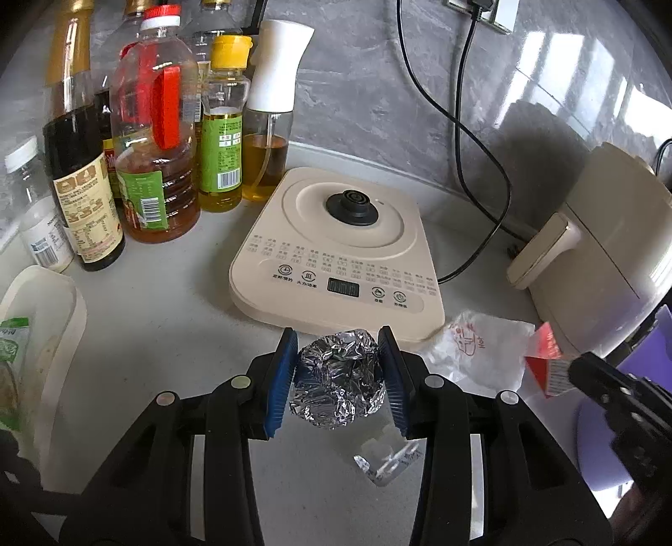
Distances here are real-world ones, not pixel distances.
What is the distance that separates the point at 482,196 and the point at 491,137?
9.3 cm

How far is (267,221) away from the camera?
219 millimetres

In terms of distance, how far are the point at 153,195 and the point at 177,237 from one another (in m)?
0.057

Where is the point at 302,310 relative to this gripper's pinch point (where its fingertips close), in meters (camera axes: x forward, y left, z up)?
(0.036, 0.021, 0.008)

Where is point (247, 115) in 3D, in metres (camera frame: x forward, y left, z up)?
(0.215, 0.088, 0.155)

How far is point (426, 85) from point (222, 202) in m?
0.272

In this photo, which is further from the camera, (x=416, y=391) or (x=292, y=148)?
(x=292, y=148)

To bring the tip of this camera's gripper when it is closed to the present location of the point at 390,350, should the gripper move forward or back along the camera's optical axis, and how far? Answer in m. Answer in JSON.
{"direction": "back", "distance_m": 0.034}

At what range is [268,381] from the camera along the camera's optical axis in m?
0.079

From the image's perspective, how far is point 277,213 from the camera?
0.231m

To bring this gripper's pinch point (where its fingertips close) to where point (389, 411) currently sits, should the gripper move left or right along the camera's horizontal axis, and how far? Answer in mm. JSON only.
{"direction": "right", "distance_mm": 37}

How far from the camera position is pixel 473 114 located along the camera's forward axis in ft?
0.820

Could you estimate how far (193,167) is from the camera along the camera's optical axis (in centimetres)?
19.7

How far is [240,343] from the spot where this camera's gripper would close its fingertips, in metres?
0.075

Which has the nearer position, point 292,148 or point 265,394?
point 265,394

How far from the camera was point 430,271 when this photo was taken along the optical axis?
0.224m

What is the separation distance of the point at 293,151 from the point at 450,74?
22.5cm

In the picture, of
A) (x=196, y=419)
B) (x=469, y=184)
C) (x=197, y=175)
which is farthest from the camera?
(x=469, y=184)

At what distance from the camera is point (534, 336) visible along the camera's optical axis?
0.479ft

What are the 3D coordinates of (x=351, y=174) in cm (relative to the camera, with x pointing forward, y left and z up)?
(31.9, -2.2, 12.3)

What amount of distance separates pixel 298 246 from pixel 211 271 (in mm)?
77

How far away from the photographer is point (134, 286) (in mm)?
168

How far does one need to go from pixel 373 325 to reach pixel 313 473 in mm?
106

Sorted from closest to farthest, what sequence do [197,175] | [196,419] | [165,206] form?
1. [196,419]
2. [165,206]
3. [197,175]

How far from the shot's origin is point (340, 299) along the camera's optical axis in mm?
180

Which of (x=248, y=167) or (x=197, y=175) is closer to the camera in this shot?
(x=197, y=175)

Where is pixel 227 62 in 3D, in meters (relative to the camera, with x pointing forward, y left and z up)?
(0.152, 0.091, 0.176)
